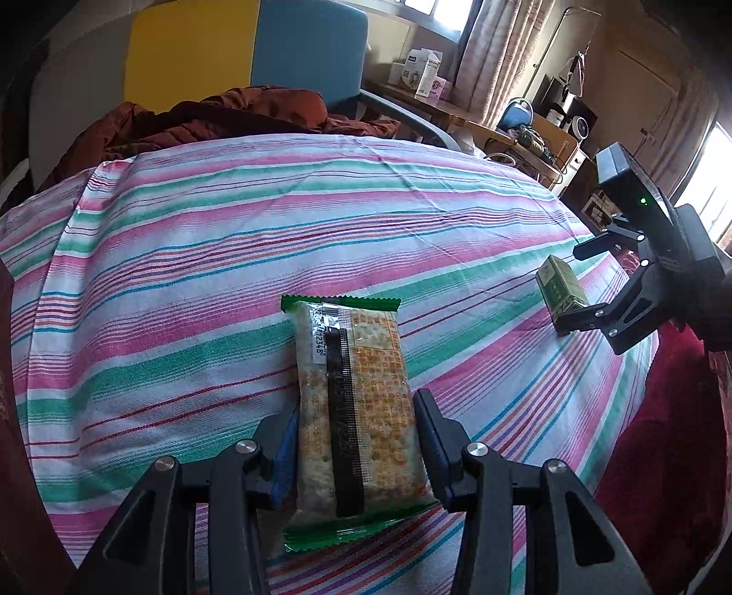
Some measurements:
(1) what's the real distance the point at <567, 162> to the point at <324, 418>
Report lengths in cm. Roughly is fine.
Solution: 226
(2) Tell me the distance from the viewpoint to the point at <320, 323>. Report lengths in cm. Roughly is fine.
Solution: 12
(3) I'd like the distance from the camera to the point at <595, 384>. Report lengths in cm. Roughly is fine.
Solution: 18
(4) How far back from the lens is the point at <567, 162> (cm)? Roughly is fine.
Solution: 135
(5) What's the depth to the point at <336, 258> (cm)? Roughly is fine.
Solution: 18
